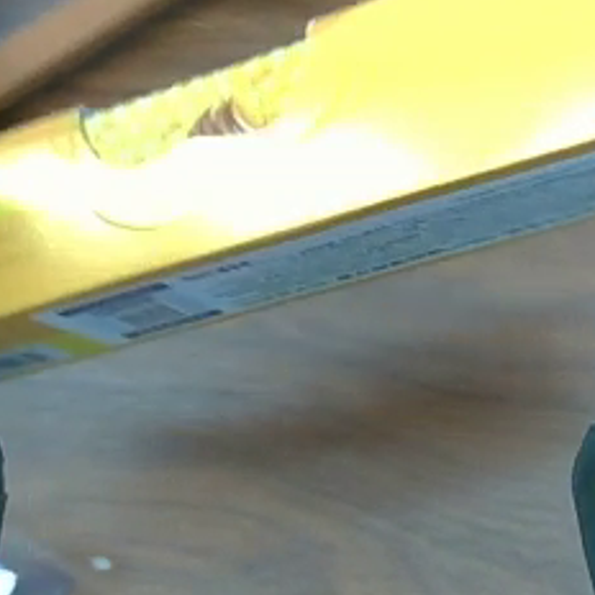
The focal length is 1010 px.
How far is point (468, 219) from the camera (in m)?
0.191
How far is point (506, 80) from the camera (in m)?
0.174
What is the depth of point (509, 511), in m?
0.322
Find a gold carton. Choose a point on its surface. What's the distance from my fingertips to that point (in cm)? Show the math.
Where the fingertips would meet: at (285, 450), depth: about 14.9 cm
Gold carton: at (470, 108), depth: about 17.5 cm
Ahead = object depth - fingertip depth = 17.5 - 14.9 = 2.6 cm
Right of the fingertips: about 3.2 cm
Down from the fingertips: about -5.6 cm
Straight-line distance = sqrt(ahead^2 + right^2 + down^2) = sqrt(2.6^2 + 3.2^2 + (-5.6)^2) = 7.0 cm
